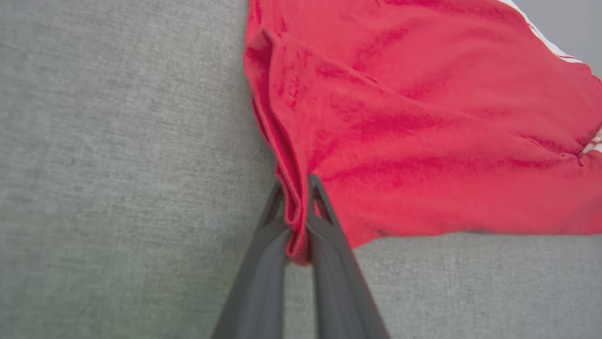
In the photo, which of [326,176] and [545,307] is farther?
[545,307]

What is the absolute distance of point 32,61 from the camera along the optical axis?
9.9 cm

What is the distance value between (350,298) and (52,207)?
99mm

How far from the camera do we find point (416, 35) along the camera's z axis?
0.569 ft

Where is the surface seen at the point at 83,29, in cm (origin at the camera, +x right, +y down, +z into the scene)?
(-8.9, -5.7, 10.9)

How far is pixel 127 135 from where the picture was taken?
0.336 ft

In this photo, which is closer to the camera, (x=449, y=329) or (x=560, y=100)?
(x=449, y=329)

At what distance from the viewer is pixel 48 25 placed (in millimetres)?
105

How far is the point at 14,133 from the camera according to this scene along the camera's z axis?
0.091 meters

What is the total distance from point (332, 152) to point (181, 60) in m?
0.078

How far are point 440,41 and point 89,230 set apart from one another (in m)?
0.214

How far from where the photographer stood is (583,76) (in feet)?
0.826

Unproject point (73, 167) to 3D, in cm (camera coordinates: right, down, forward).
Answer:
(-7.9, -0.1, 9.4)

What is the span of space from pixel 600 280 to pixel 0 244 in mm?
333

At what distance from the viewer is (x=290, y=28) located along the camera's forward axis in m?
0.143

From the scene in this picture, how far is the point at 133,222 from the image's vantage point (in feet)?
0.315

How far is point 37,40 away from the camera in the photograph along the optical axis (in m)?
0.101

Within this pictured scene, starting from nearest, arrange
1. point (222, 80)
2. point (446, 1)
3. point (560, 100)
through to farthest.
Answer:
point (222, 80), point (446, 1), point (560, 100)

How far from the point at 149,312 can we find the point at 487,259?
0.164 meters

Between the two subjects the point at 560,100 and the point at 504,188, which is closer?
the point at 504,188

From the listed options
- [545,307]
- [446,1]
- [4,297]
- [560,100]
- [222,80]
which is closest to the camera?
[4,297]

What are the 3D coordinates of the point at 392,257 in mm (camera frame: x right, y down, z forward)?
(43, 41, 128)

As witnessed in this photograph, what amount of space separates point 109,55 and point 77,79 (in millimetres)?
15
